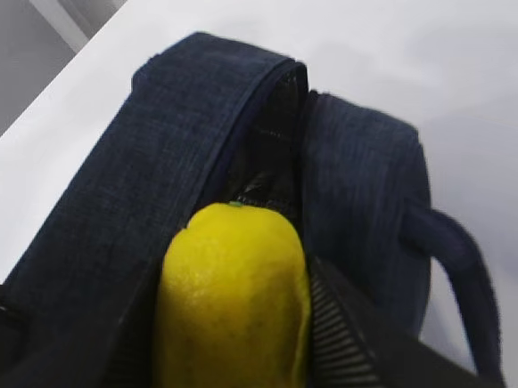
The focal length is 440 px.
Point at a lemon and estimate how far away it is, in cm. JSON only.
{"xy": [231, 334], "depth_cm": 9.7}
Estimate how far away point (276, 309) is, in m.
0.101
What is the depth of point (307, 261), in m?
0.115
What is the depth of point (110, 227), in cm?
15.1
